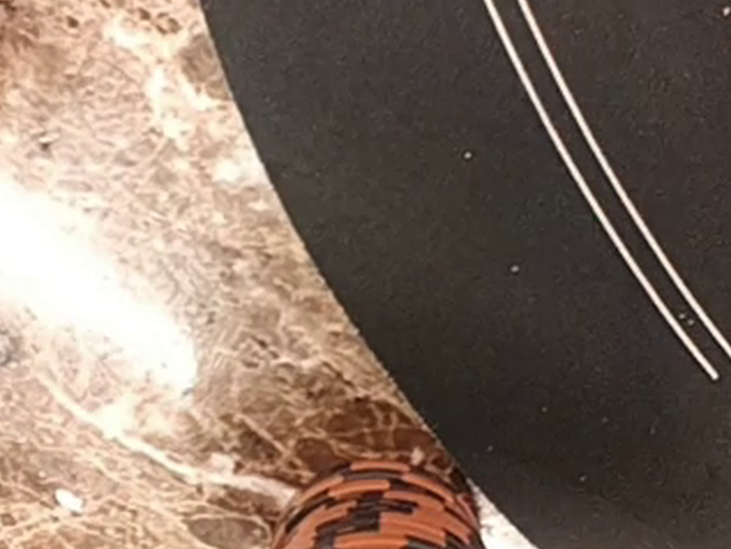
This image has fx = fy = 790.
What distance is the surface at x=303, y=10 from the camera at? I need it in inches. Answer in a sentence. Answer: In camera coordinates, the surface at x=303, y=10 has a depth of 4.9 in.
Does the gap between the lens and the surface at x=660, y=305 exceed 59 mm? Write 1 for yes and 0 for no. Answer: 1
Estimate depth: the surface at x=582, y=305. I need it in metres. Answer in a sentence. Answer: From the lens, the surface at x=582, y=305 is about 0.132 m away.
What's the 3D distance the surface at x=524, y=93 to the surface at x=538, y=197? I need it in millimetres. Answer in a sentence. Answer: Taking depth into account, the surface at x=524, y=93 and the surface at x=538, y=197 are 17 mm apart.
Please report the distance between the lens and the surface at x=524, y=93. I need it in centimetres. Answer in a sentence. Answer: The distance between the lens and the surface at x=524, y=93 is 12.7 cm.
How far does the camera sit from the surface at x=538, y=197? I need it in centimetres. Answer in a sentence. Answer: From the viewpoint of this photo, the surface at x=538, y=197 is 12.9 cm away.
